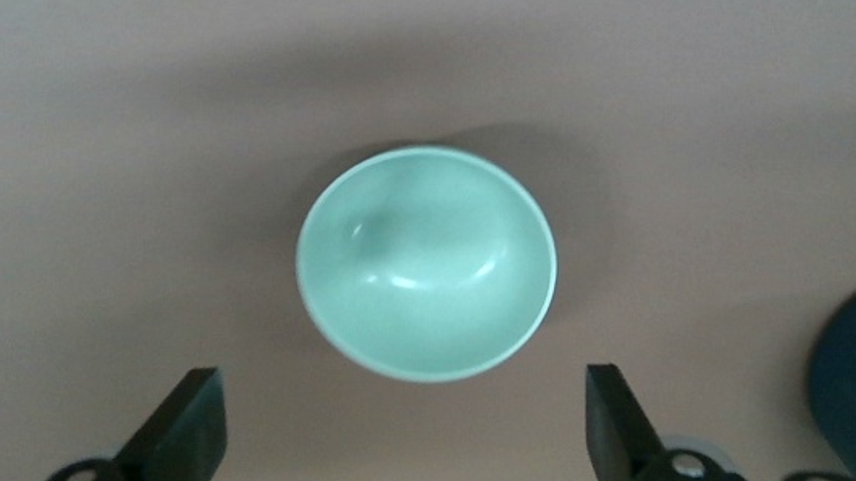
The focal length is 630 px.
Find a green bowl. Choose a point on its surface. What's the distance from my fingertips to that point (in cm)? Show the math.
Where the fingertips would meet: pixel (407, 375), depth: about 16.4 cm
Green bowl: pixel (428, 250), depth: about 37.3 cm
Forward = object depth - fingertip depth = 37.3 - 16.4 = 20.9 cm
Right of the fingertips: about -0.1 cm
Down from the fingertips: about 0.2 cm
Straight-line distance = sqrt(forward^2 + right^2 + down^2) = sqrt(20.9^2 + (-0.1)^2 + 0.2^2) = 20.9 cm
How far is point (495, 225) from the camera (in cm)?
36.4
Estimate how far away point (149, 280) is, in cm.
38.8
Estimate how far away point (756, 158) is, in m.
0.352
